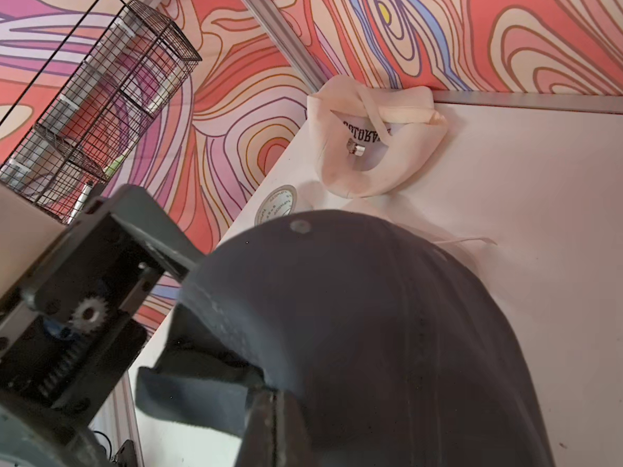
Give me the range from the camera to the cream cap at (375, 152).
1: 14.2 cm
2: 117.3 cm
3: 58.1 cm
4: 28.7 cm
3
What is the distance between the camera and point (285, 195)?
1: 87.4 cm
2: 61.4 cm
2
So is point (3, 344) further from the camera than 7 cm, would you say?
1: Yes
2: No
1
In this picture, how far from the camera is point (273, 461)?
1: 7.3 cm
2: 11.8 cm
1
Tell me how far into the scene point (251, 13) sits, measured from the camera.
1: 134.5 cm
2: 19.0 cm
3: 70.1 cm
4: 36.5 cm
3
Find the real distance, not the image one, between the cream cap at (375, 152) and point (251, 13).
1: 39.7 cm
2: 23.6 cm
1
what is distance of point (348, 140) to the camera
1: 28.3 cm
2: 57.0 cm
2
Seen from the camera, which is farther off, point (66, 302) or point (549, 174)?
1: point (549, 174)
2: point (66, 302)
1
